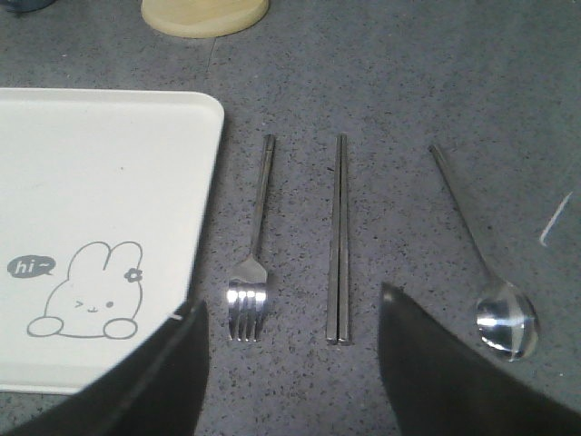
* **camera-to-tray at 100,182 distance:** 0.356 m
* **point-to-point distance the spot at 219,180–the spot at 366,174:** 0.118 m
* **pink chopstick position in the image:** not in view
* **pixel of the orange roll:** not visible
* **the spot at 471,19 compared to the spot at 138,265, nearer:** the spot at 138,265
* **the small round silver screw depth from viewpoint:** not in view
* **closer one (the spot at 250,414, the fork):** the spot at 250,414
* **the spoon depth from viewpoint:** 0.277 m
